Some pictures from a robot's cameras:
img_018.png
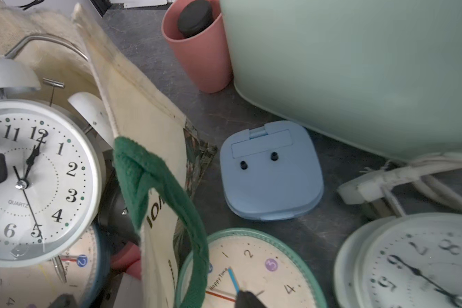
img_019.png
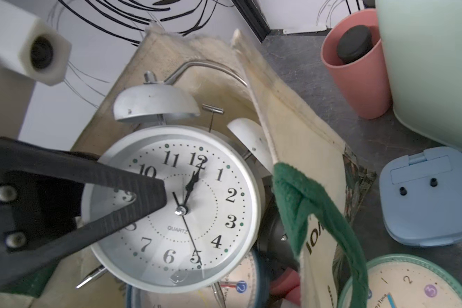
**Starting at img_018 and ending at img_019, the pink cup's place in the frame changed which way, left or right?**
right

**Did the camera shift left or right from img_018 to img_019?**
left

